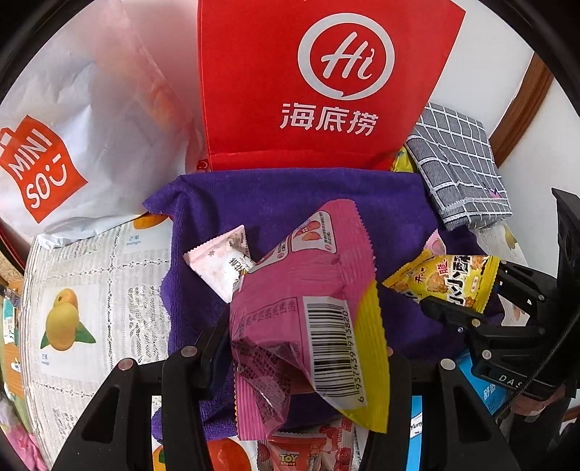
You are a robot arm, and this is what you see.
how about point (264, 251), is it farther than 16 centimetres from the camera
Yes.
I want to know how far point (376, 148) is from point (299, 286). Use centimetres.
About 21.3 centimetres, straight-line.
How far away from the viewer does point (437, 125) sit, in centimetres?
About 27.6 centimetres.
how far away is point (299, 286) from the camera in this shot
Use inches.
3.0 inches, roughly.
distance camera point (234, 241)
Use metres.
0.167 metres.
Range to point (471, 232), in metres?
The camera is 0.215 metres from point (471, 232).
